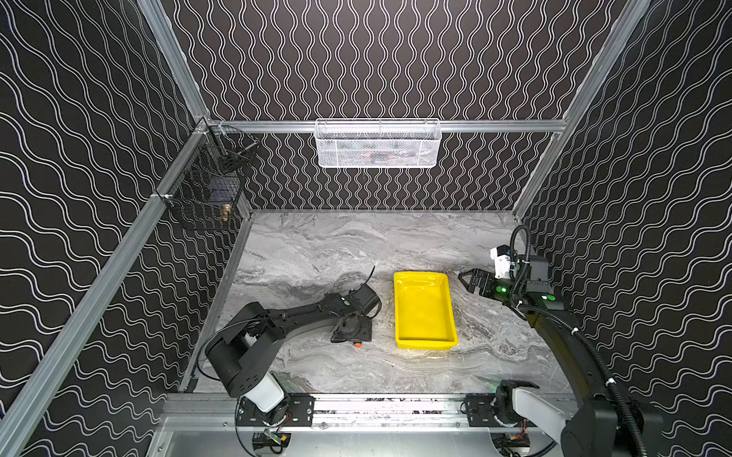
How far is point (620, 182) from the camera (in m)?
0.747
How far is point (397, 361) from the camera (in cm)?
84.3
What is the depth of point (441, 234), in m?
1.156
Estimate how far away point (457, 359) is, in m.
0.850
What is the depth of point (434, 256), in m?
1.096
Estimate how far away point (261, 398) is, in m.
0.587
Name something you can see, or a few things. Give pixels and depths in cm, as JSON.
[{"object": "yellow plastic bin", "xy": [426, 317], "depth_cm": 90.5}, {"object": "aluminium base rail", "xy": [354, 417], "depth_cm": 75.1}]
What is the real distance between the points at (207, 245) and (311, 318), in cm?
62.7
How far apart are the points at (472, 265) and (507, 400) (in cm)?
48.6
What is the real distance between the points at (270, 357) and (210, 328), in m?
0.620
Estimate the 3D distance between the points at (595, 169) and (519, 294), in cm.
51.5
